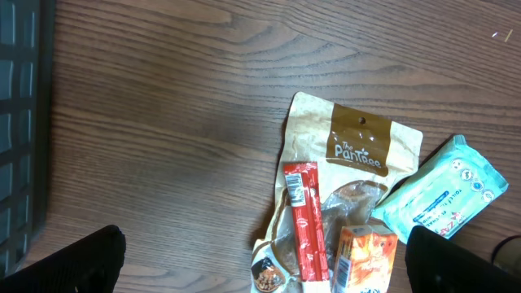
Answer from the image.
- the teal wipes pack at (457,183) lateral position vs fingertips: Right: 0.22 metres.
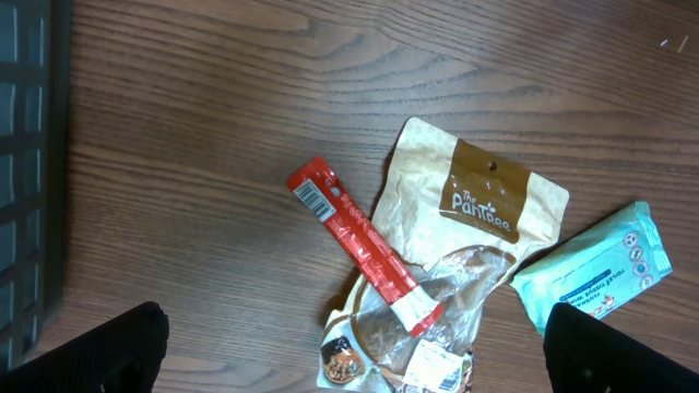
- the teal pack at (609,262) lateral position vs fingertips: Right: 0.22 metres.
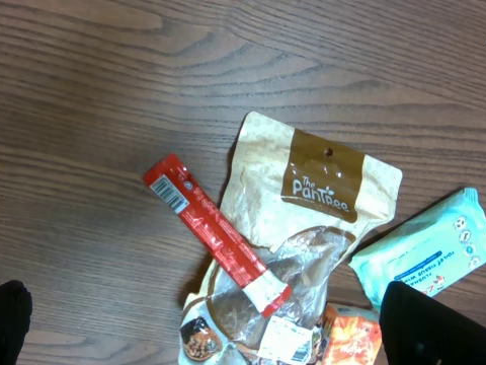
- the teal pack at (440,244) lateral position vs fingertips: Right: 0.22 metres.
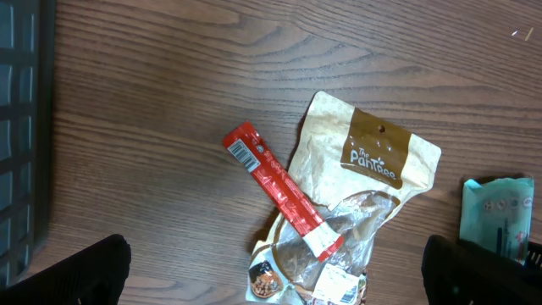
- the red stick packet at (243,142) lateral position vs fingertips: Left: 0.03 metres.
